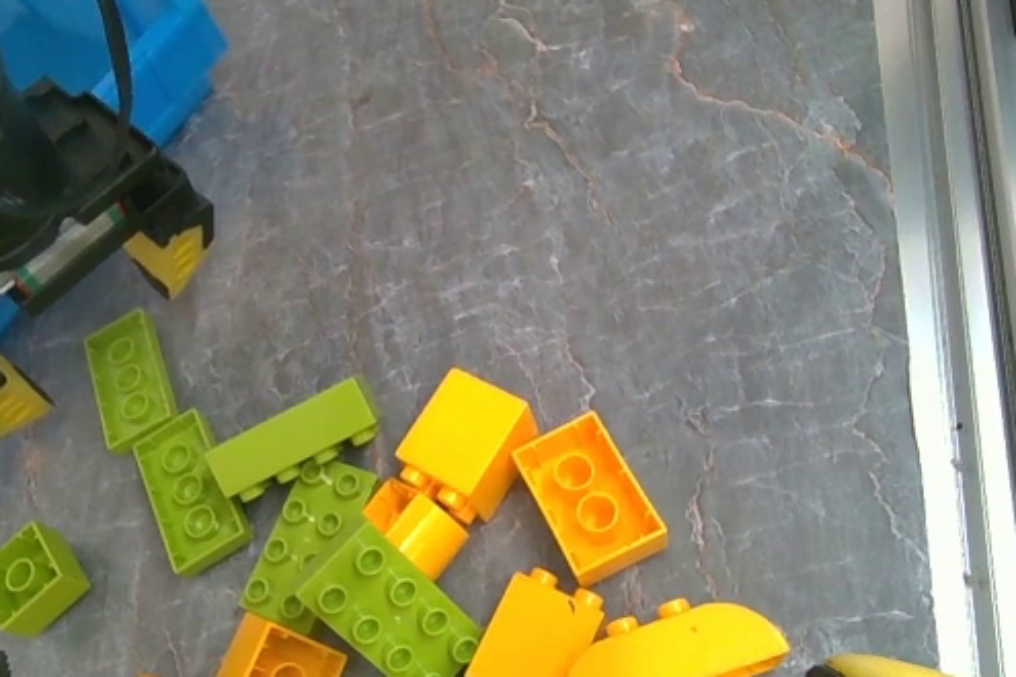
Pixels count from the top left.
**Question:** Is the orange block located at 600,513 narrow enough to fit between fingers that open to 50 mm? (yes/no)
**Answer:** Yes

**Question:** Given that the orange block located at 600,513 won't move, must the green brick located at 204,524 go left or right to reach it?
**Answer:** Right

